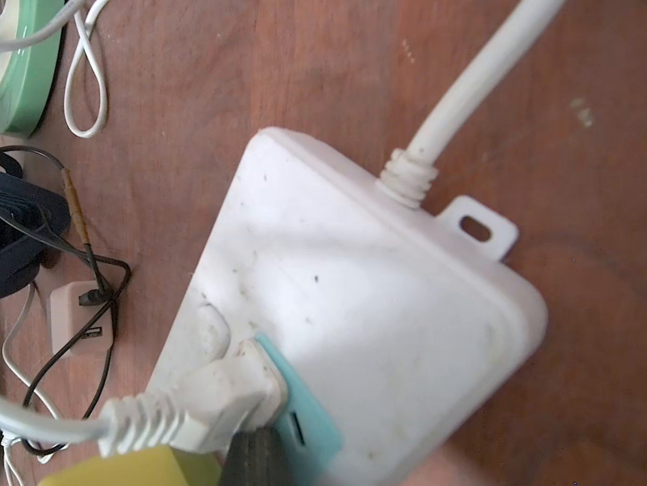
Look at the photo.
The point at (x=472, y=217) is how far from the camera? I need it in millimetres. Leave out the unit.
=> 95
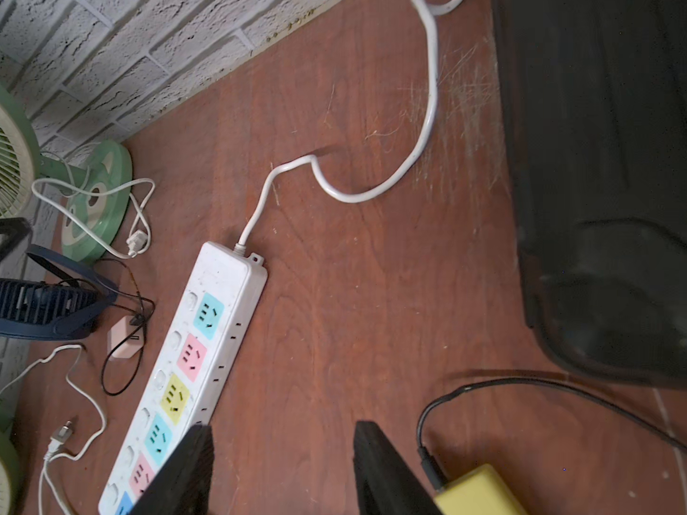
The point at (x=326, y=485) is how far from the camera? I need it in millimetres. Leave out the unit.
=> 244
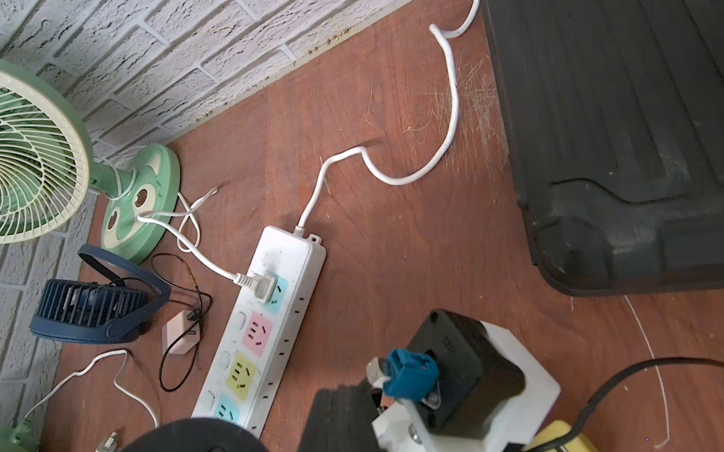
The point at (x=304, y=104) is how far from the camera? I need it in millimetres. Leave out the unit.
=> 474
